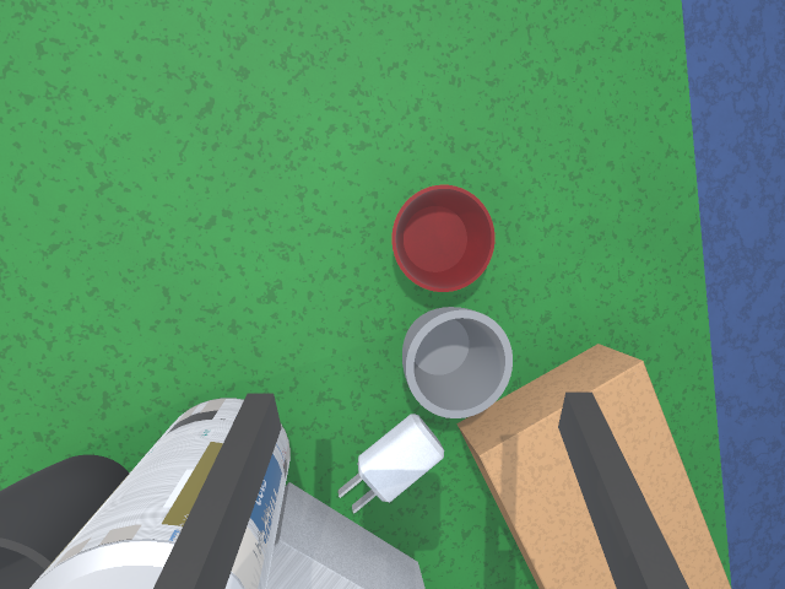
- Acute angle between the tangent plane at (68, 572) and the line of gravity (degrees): 45°
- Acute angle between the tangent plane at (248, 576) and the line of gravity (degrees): 0°
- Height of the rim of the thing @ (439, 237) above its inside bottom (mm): 20mm
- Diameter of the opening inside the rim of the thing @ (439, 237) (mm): 51mm
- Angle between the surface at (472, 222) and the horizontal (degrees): 66°
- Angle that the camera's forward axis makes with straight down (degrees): 10°
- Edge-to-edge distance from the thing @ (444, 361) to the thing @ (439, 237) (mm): 8mm
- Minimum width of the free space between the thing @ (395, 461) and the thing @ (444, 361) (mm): 17mm
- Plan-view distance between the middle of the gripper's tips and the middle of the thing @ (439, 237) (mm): 62mm
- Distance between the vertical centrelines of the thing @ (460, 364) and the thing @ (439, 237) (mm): 61mm
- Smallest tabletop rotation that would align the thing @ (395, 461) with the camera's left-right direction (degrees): 37°
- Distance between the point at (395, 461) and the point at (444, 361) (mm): 61mm
